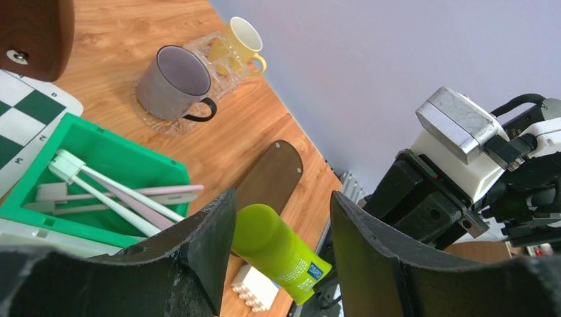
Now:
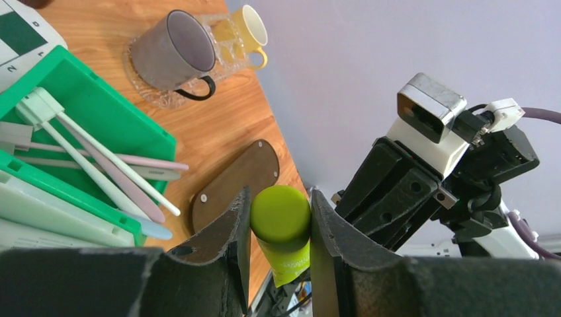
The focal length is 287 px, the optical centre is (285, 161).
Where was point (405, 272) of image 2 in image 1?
on the gripper
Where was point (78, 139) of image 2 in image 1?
[102, 184]
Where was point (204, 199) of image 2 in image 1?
hidden
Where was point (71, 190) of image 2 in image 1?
[98, 232]
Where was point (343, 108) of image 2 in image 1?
[357, 89]
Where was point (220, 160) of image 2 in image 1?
[240, 169]
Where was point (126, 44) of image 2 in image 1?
[131, 87]
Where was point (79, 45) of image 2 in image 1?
[92, 101]
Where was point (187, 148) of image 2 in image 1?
[206, 166]
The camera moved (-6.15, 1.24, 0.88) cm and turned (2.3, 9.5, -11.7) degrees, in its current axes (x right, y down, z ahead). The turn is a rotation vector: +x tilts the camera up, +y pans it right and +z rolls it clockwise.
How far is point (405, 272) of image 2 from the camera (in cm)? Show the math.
Same point in image 1: it moves with the camera, so can't triangulate
Depth by eye ≈ 3.6 cm
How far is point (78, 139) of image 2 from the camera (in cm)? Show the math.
Same point in image 1: (102, 184)
Lens distortion: small
Without the rotation = (102, 184) rotated by (-2.3, -9.5, 11.7) degrees = (24, 151)
Shift in x = 24 − 78 = -54 px
Pixels from centre = 24 − 285 = -261 px
Depth = (focal length × move right − pixels from centre × move ahead) / shift = (287 × (-6.15) − (-261) × 0.88) / (-54) = (-1765.05 − (-229.68)) / (-54) = -1535.37 / (-54) = 28.4 cm
